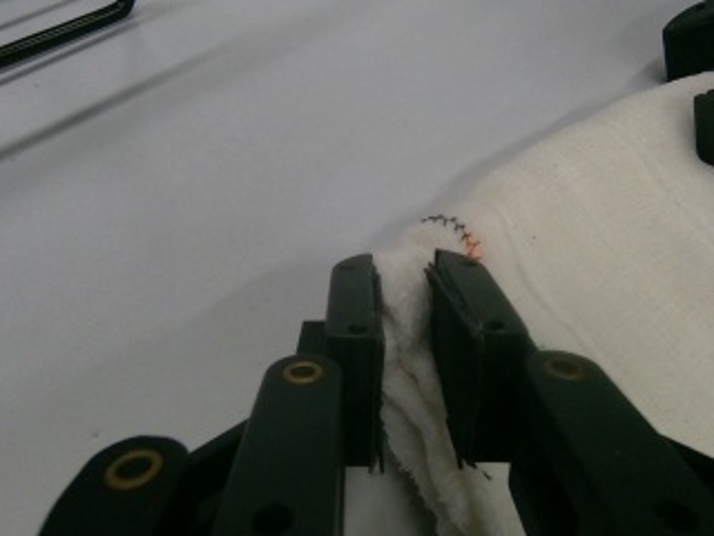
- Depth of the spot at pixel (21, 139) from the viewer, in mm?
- 122 mm
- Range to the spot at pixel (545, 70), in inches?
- 6.3 in
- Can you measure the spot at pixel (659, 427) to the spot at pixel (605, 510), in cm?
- 5.7 cm
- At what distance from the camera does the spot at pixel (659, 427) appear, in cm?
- 9.2 cm
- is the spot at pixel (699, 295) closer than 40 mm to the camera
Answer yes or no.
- no
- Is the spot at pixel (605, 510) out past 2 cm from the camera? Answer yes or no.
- yes
